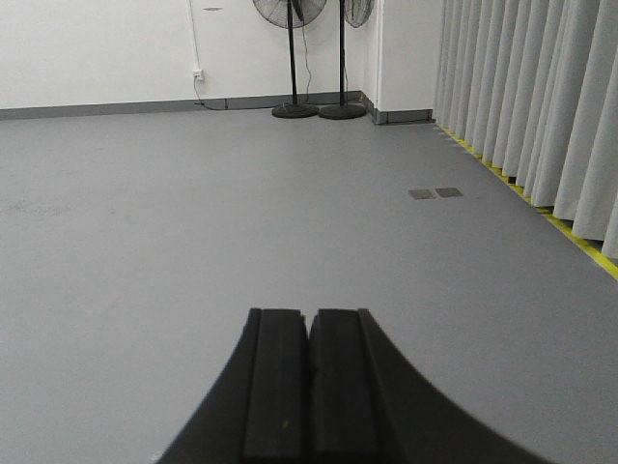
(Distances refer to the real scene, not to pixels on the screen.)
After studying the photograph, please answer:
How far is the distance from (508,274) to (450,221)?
1.420ft

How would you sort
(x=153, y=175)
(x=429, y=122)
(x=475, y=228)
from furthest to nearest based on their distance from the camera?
1. (x=429, y=122)
2. (x=153, y=175)
3. (x=475, y=228)

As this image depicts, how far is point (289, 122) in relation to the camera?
146.05 inches

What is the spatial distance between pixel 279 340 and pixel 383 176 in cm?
256.1

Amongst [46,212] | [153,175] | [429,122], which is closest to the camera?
[46,212]

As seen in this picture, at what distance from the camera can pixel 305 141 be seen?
128.60 inches

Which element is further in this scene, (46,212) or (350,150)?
(350,150)

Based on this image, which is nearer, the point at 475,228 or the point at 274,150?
the point at 475,228

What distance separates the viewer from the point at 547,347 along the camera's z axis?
139.7 centimetres

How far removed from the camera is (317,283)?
5.697 ft

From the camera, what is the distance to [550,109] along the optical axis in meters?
1.919

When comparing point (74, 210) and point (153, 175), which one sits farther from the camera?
point (153, 175)

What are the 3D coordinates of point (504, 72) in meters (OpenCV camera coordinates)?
(0.978, -0.721, 2.411)

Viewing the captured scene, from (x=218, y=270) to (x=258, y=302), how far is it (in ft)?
0.963

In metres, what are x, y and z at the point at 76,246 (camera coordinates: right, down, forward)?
(-0.990, 0.131, 2.061)

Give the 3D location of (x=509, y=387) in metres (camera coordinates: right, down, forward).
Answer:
(0.528, 0.450, 1.271)

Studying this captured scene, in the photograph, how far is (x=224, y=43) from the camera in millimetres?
3947

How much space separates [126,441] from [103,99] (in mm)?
3561

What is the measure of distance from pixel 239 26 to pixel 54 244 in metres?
2.513

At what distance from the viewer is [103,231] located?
218.2 centimetres

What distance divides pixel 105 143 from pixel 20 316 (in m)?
1.995

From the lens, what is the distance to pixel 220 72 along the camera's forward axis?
13.273ft

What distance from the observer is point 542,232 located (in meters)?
2.007
